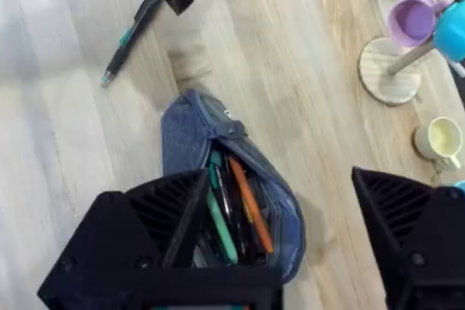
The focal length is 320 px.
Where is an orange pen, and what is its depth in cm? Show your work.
Location: (250, 201)
Endpoints: (231, 156), (271, 253)
Size in pixels = sqrt((271 - 231)**2 + (253 - 156)**2) = 105 px
Actual size ~ 11.3 cm
Depth = focal length * actual size / size in pixels = 320 * 11.3 / 105 = 34.4 cm
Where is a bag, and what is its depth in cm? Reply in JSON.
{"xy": [198, 124], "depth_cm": 30.8}
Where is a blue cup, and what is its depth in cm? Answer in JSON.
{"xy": [464, 27], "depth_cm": 28.6}
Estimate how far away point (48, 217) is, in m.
0.33
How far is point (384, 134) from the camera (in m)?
0.44
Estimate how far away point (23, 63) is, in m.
0.34
